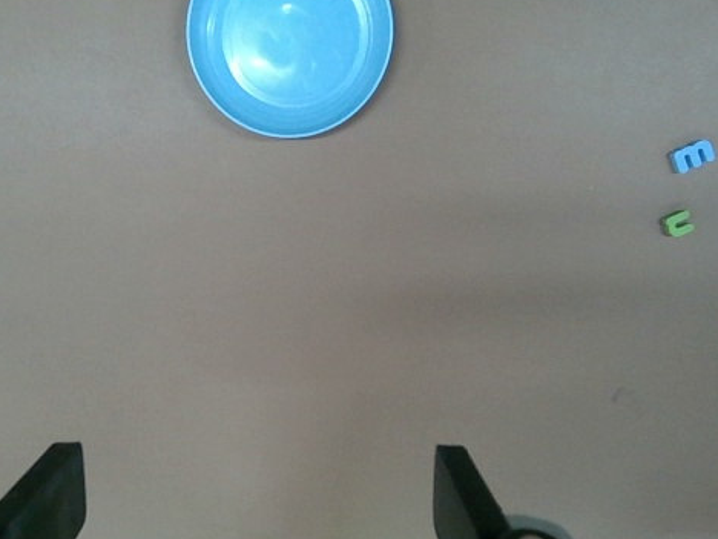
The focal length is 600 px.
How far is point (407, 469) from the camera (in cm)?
67.8
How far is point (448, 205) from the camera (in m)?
0.620
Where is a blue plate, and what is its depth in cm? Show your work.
Location: (289, 25)
Edge pixels: (187, 29), (391, 29)
Apparent size = 391 - 187 = 204 px
True size ~ 19.8 cm
Depth = focal length * true size / apparent size = 600 * 19.8 / 204 = 58.2 cm
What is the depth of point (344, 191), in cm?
62.1
